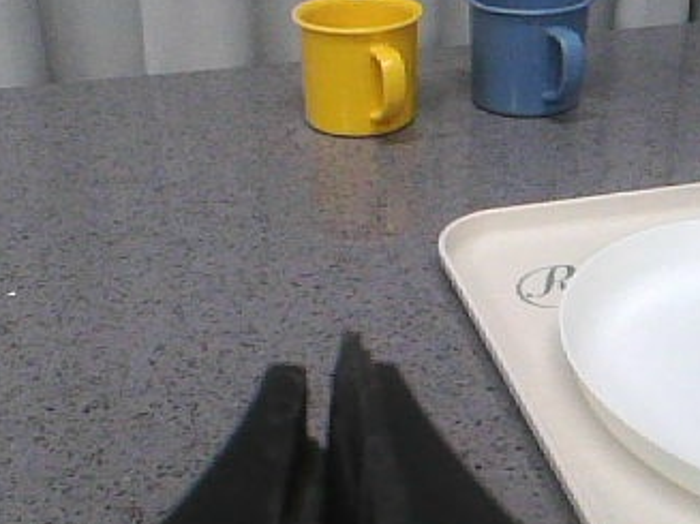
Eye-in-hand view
camera to point (294, 84) distance pls
A. 1022 millimetres
B. 695 millimetres
B

Checking: how far is point (559, 501) from point (609, 253)?
A. 617 millimetres
B. 59 millimetres
C. 130 millimetres
D. 283 millimetres
C

how far between point (39, 159) and point (294, 84)
A. 450 millimetres
B. 181 millimetres
C. 285 millimetres
D. 114 millimetres
B

what depth is point (18, 170) at
A. 589 millimetres
B. 1214 millimetres
A

Estimate how far from the lens point (559, 501) is.
A. 628 millimetres
B. 343 millimetres
C. 187 millimetres
B

I want to know how far point (609, 253) is from the camera.
A. 437 millimetres
B. 1476 millimetres
C. 803 millimetres
D. 237 millimetres
A

Who's closer to the camera, point (39, 159) or point (247, 495)?
A. point (247, 495)
B. point (39, 159)
A

Estimate depth: point (512, 108).
A. 631 millimetres
B. 949 millimetres
A

